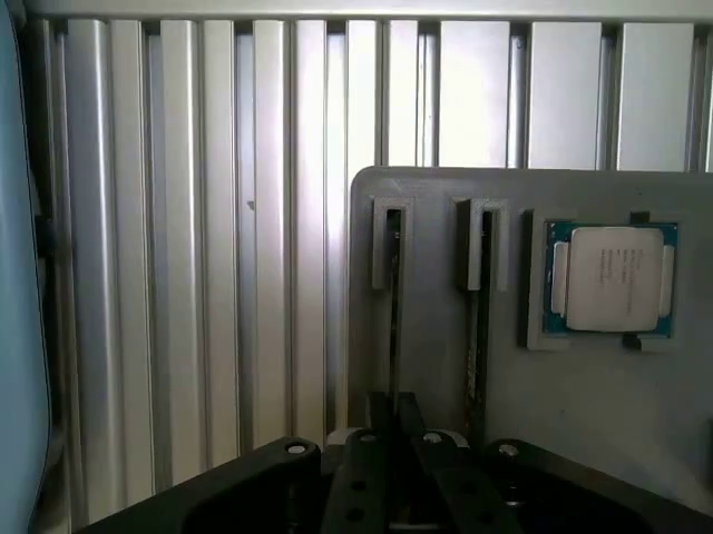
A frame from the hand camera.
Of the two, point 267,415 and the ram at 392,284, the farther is point 267,415.
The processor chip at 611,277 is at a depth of 17.3 cm.
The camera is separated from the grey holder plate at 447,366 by 18.9 cm.
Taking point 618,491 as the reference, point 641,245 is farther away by 8.9 cm.
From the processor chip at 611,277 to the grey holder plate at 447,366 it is 7.5 cm.
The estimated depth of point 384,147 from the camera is 19.3 cm.
